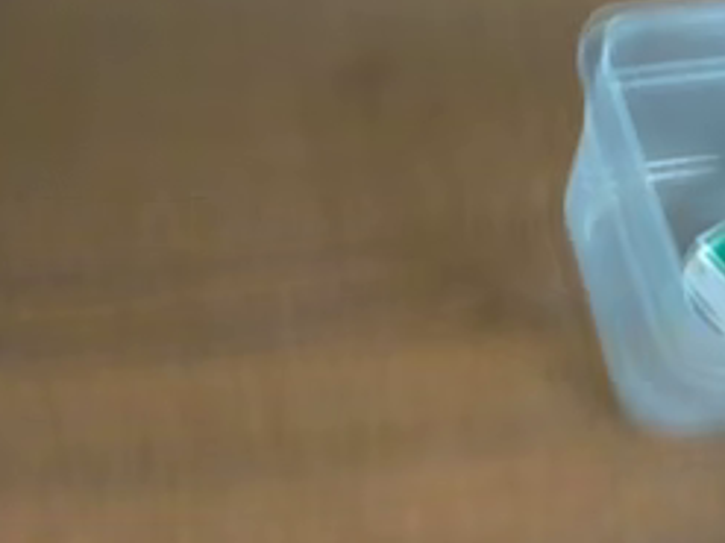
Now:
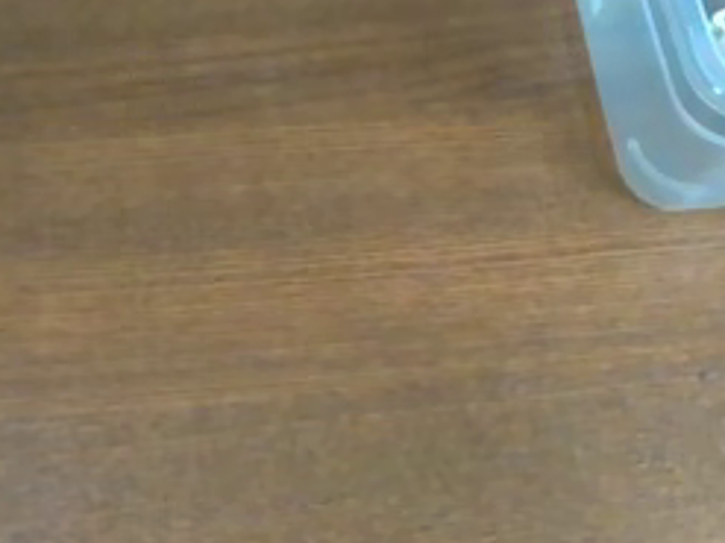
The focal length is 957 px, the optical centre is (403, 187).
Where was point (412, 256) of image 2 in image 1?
[422, 483]
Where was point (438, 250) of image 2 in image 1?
[448, 476]
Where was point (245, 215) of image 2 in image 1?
[262, 446]
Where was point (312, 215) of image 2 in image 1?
[326, 444]
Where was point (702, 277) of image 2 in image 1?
[702, 496]
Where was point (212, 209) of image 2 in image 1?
[232, 440]
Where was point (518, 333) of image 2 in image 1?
out of view
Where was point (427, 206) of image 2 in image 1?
[435, 432]
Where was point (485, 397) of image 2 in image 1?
out of view
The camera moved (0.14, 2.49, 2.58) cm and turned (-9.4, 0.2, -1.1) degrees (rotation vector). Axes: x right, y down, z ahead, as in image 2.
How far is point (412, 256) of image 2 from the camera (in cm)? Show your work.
Match in image 1: (422, 483)
Lens distortion: small
Without the rotation = (422, 483) rotated by (9.4, -0.2, 1.1) degrees = (414, 318)
Disparity in y = 318 - 256 = 62 px
Pixels from centre = 318 - 187 = 131 px
Depth = (focal length × move down - pixels from centre × move ahead) / disparity = (957 × 2.49 - 131 × 2.58) / 62 = (2382.93 - 337.98) / 62 = 2044.95 / 62 = 33.0 cm
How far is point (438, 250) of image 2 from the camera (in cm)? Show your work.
Match in image 1: (448, 476)
Lens distortion: small
Without the rotation = (448, 476) rotated by (9.4, -0.2, 1.1) degrees = (439, 312)
Disparity in y = 312 - 250 = 62 px
Pixels from centre = 312 - 187 = 125 px
Depth = (focal length × move down - pixels from centre × move ahead) / disparity = (957 × 2.49 - 125 × 2.58) / 62 = (2382.93 - 322.5) / 62 = 2060.43 / 62 = 33.2 cm
